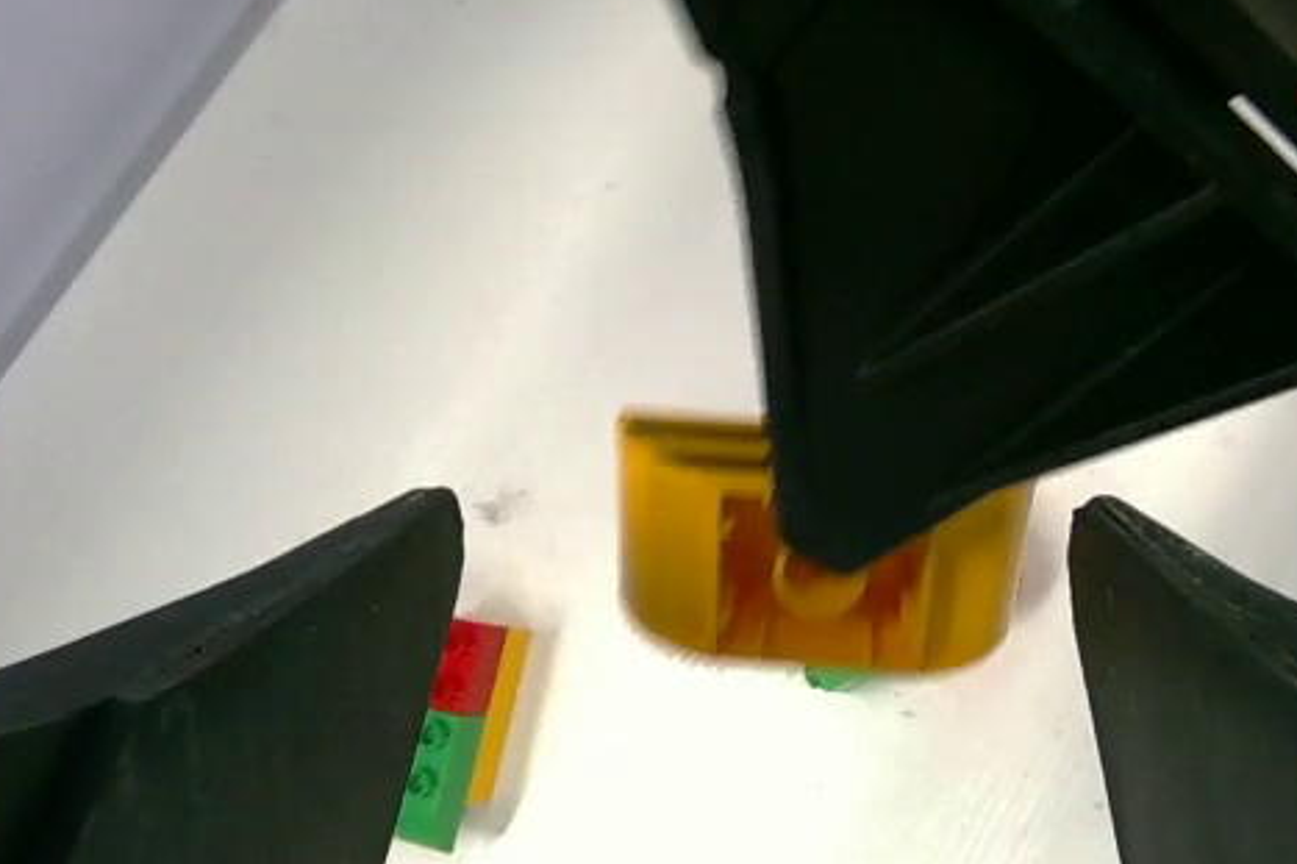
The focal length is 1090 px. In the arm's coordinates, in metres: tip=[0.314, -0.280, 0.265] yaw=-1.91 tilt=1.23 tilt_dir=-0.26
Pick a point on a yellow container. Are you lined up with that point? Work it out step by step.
Yellow container: at (715, 584)
Where the gripper would land if lowered vertically: (755, 518)
Offset right in the picture ≈ -0.006 m
Offset up in the picture ≈ -0.010 m
Picture right, in the arm's axes = (cos(yaw), sin(yaw)) = (cos(-1.91), sin(-1.91)) = (-0.333, -0.943)
Picture up, in the arm's axes = (-sin(yaw), cos(yaw)) = (0.943, -0.333)
Move = offset right × picture right + offset up × picture up = -0.006 × (-0.333, -0.943) + (-0.010) × (0.943, -0.333) = (-0.007, 0.009) m
New position = tip + move = (0.314, -0.280) + (-0.007, 0.009) = (0.307, -0.271) m
Length of the move = √((-0.007)² + 0.009²) = 0.011 m
Lined up (within 0.02 m)? 0.011 < 0.02, so yes
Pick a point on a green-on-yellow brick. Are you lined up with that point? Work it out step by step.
Green-on-yellow brick: at (445, 759)
Where the gripper would land if lowered vertically: (755, 518)
Offset right in the picture ≈ -0.161 m
Offset up in the picture ≈ -0.030 m
Picture right, in the arm's axes = (cos(yaw), sin(yaw)) = (cos(-1.91), sin(-1.91)) = (-0.333, -0.943)
Picture up, in the arm's axes = (-sin(yaw), cos(yaw)) = (0.943, -0.333)
Move = offset right × picture right + offset up × picture up = -0.161 × (-0.333, -0.943) + (-0.030) × (0.943, -0.333) = (0.025, 0.162) m
New position = tip + move = (0.314, -0.280) + (0.025, 0.162) = (0.339, -0.118) m
Length of the move = √(0.025² + 0.162²) = 0.164 m
Lined up (within 0.02 m)? 0.164 ≥ 0.02, so no
